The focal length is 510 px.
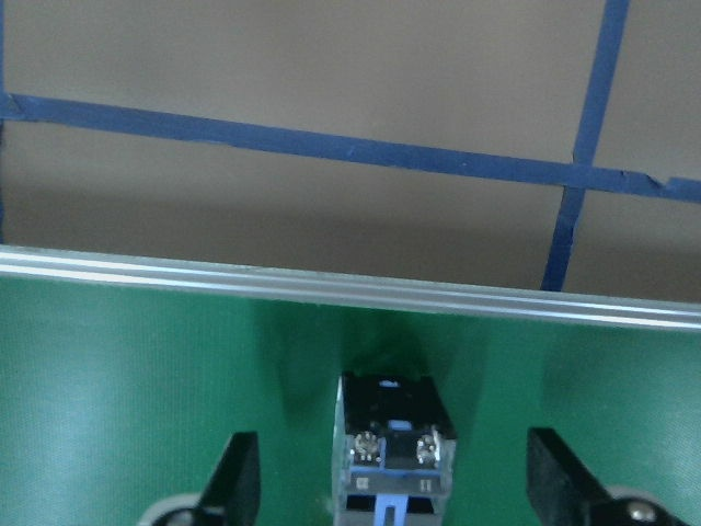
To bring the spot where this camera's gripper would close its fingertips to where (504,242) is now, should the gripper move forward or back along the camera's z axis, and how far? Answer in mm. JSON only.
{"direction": "forward", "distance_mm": 67}

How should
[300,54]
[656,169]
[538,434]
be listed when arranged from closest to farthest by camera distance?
[538,434]
[300,54]
[656,169]

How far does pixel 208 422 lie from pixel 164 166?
0.107 metres

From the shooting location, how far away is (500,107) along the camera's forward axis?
21.3 centimetres

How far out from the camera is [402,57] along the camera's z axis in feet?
0.675

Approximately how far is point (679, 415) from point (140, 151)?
22.5 cm

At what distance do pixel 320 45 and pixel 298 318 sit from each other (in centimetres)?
11.4

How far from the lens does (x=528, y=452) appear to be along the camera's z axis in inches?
5.82

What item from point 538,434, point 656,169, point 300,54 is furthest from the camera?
point 656,169

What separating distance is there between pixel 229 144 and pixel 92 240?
0.072 meters

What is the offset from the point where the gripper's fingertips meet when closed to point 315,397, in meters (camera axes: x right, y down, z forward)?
(-0.024, -0.016, 0.004)

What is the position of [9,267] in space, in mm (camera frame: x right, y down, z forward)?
(-102, 2, 148)

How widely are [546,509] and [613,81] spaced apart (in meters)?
0.172

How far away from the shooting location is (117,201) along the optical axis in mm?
211

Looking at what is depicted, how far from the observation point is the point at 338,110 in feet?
0.685

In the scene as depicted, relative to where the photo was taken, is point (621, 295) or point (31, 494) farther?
point (621, 295)

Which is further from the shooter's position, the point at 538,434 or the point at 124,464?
the point at 124,464

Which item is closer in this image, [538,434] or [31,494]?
[538,434]

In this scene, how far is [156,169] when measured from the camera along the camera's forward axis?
21.0cm

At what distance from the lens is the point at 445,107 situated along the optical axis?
211 millimetres

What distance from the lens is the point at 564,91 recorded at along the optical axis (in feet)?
0.698

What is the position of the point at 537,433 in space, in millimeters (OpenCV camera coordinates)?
(51, 49, 143)

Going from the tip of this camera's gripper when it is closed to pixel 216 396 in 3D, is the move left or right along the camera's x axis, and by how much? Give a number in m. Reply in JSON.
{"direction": "left", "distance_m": 0.056}

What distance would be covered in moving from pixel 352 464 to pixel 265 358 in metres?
0.042

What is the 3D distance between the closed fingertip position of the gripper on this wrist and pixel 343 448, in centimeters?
2.6

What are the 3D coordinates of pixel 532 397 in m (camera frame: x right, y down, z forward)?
(0.058, 0.046, 0.168)

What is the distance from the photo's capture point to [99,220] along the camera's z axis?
0.698ft
